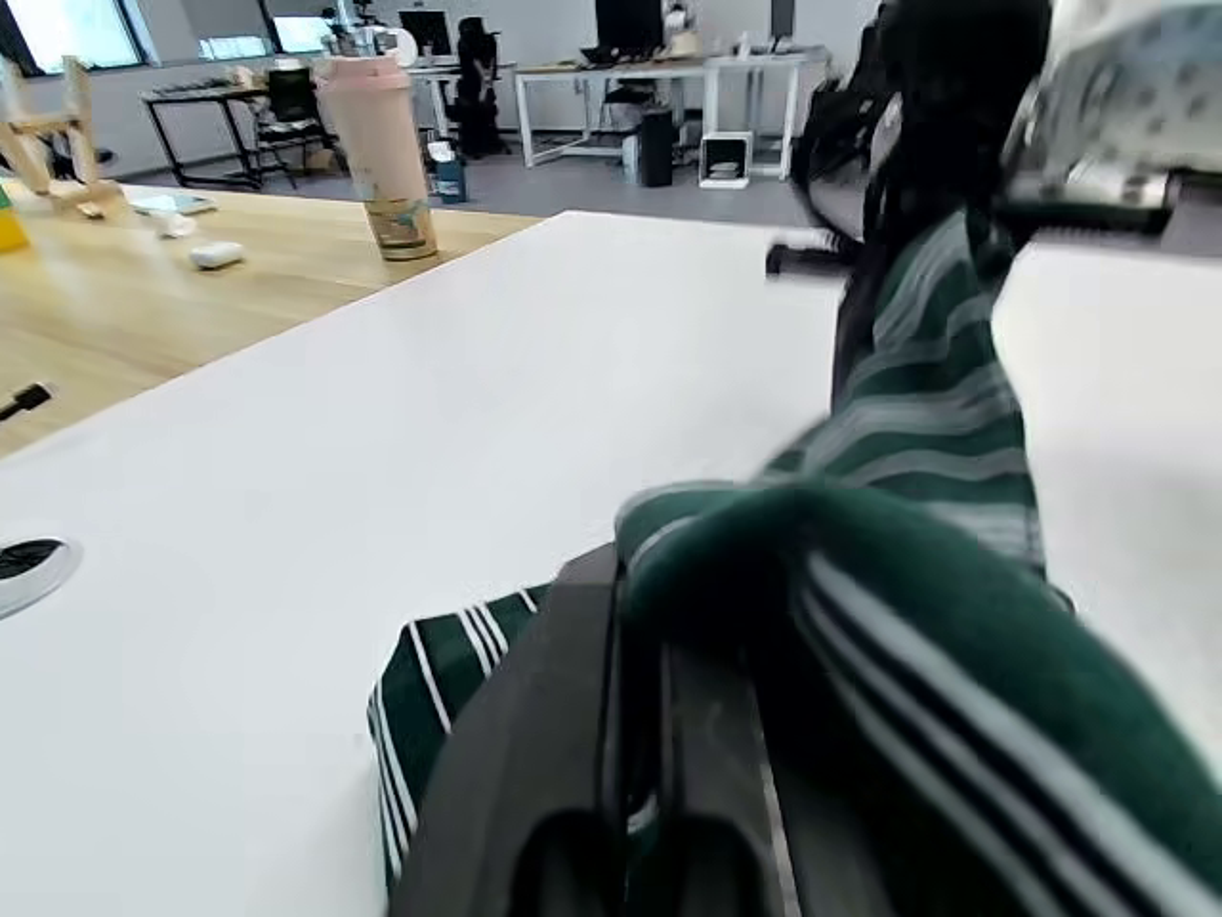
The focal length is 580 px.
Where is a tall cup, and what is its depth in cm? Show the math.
Position in the image: (377, 132)
Edge pixels: (349, 163), (420, 151)
Apparent size = √((420 - 349)² + (163 - 151)²) = 72 px
Real size ≈ 7.1 cm
Distance from the camera = focal length × real size / apparent size = 580 × 7.1 / 72 = 57.2 cm
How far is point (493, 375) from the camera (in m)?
0.398
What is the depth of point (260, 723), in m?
0.198
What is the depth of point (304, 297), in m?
0.536
